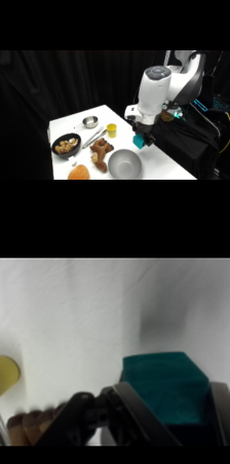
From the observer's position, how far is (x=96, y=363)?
0.955 feet

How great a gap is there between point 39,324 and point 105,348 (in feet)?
0.367

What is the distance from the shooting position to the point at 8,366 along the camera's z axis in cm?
29.0

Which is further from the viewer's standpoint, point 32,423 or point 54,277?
point 32,423

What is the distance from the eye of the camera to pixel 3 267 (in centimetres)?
28.4

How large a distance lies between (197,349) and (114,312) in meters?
0.137

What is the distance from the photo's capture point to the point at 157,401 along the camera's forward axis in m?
0.117

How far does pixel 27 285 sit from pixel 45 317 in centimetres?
5.3

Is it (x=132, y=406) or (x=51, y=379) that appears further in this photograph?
(x=51, y=379)

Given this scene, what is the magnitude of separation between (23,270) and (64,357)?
0.145 meters

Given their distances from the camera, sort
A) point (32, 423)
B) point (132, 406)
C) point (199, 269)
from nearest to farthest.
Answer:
point (132, 406), point (199, 269), point (32, 423)

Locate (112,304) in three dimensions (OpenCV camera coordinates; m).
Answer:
(-0.003, -0.066, 0.272)

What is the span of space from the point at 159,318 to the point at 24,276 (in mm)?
213

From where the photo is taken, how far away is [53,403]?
1.035 feet

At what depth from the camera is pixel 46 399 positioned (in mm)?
316

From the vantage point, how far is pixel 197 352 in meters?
0.266

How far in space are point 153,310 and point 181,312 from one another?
41 millimetres

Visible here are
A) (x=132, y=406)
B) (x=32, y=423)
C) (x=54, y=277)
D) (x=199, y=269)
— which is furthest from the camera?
(x=32, y=423)

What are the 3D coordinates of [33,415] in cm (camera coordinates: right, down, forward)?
(-13.9, 11.4, 30.9)

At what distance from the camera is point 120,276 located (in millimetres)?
263

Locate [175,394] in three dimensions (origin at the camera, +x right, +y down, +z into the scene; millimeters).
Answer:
(39, 30, 116)

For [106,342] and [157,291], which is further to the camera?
[106,342]

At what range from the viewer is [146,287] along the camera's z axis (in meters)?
0.261
